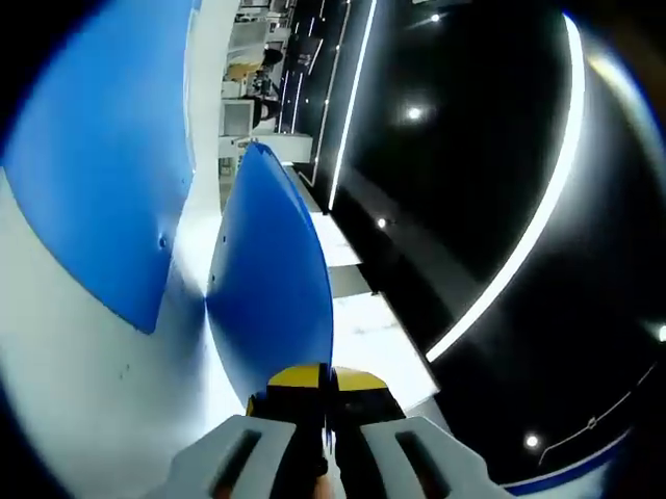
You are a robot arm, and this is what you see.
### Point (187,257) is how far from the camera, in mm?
Close to 275 mm.

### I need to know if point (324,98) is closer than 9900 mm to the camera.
Yes

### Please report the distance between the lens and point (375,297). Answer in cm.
327.9 cm.

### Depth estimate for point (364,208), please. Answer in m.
It's roughly 4.063 m from the lens.

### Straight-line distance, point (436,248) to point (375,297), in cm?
Straight line: 119.7 cm.

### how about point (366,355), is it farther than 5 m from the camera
No

